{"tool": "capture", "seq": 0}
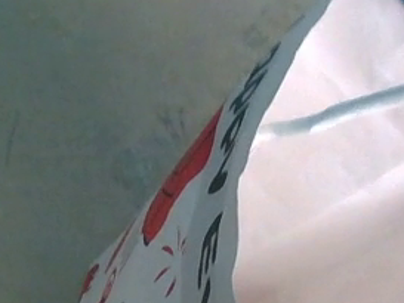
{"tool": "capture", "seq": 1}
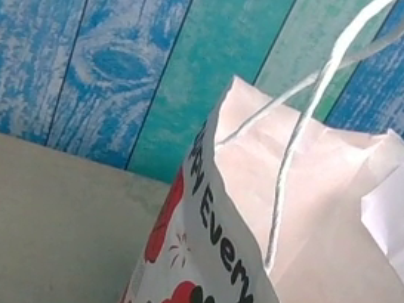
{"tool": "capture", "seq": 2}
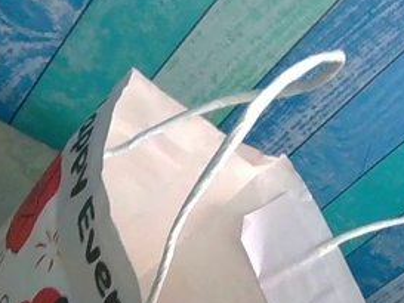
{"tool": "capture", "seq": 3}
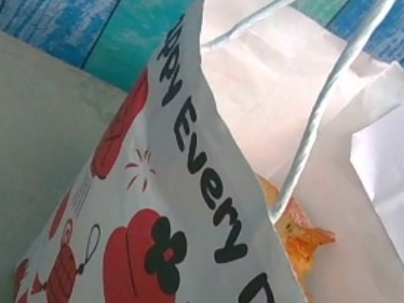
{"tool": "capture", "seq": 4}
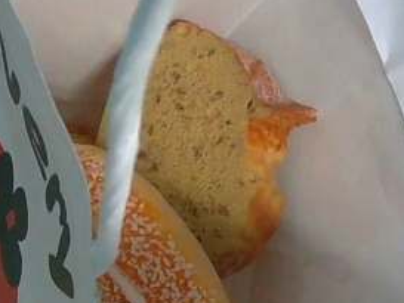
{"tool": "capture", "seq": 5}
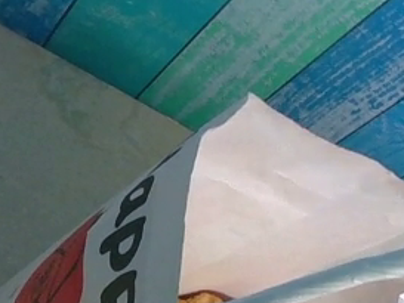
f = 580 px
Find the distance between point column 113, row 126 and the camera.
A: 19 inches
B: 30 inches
A
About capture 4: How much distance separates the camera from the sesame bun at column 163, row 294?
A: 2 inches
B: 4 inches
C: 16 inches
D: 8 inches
D
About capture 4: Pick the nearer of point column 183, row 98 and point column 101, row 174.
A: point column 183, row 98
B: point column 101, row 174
B
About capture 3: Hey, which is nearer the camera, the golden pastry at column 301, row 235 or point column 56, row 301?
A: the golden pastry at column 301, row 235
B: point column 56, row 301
B
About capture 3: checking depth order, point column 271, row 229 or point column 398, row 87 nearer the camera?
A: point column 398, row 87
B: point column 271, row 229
B
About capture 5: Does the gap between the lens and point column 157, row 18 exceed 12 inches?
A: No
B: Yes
B
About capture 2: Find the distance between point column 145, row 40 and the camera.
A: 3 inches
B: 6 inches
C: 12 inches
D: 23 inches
D
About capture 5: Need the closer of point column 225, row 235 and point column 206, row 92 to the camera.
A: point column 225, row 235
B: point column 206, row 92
A
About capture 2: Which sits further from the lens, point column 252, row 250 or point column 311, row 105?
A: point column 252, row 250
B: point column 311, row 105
B
